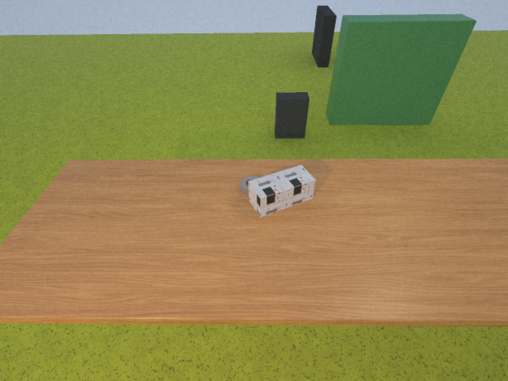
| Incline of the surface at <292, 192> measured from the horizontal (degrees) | 89 degrees |
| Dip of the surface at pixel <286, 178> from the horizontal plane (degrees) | 0 degrees |
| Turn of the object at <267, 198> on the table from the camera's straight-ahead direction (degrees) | 66 degrees |
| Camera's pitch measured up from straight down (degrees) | 47 degrees |
